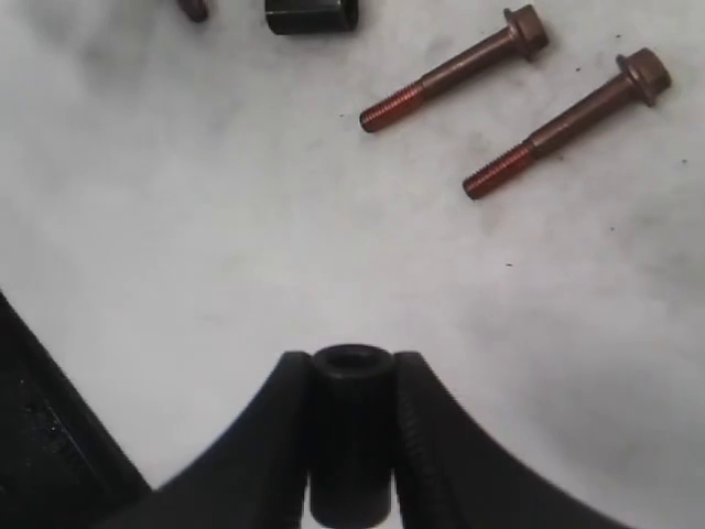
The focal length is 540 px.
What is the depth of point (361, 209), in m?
0.230
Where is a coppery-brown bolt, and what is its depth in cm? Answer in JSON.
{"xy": [522, 38], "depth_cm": 18.8}
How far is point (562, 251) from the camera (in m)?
0.204
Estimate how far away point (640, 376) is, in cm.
19.9
